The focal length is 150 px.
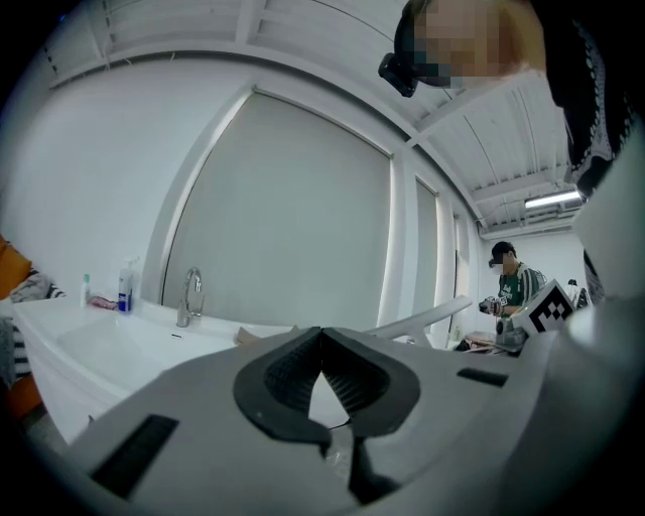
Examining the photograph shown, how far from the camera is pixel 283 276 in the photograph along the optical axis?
902 millimetres

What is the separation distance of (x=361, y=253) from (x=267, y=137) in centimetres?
112.8

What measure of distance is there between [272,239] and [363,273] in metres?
0.714

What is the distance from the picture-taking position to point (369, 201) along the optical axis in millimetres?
1247

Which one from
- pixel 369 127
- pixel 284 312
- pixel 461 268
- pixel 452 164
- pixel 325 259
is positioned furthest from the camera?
pixel 461 268

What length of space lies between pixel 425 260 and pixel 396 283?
2.398 feet

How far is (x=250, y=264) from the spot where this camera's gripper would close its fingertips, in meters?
0.832

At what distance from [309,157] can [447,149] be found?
1.935 m

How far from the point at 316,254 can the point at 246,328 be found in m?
0.603

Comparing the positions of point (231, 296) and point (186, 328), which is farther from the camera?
point (231, 296)

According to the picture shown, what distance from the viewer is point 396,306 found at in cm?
110.1

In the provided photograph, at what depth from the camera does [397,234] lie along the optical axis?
1.246 metres

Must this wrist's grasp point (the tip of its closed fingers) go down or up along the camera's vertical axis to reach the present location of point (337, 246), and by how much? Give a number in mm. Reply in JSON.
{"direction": "up", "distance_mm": 129}

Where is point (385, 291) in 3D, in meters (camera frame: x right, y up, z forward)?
(0.528, -0.292, 1.207)

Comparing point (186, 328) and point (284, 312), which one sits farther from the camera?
point (284, 312)

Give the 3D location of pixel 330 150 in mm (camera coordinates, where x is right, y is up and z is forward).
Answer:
(62, 892, 1122)

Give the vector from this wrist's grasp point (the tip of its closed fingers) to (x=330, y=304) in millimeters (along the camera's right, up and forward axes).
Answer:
(43, -276, 907)

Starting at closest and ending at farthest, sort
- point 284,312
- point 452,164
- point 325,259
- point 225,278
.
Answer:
point 225,278 → point 284,312 → point 325,259 → point 452,164

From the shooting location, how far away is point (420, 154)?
1532 millimetres

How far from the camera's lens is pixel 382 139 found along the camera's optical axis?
1.327 m

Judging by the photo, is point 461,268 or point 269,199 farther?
point 461,268

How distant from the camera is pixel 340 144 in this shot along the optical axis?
1174 mm

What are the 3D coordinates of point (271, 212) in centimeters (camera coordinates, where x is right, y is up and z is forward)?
(-31.6, 27.9, 89.8)

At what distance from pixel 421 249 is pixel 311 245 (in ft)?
4.251

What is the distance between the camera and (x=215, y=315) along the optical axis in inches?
28.23

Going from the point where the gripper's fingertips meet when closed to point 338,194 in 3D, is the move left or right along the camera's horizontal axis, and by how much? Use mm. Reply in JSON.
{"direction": "right", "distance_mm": 111}

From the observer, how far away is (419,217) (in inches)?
61.76
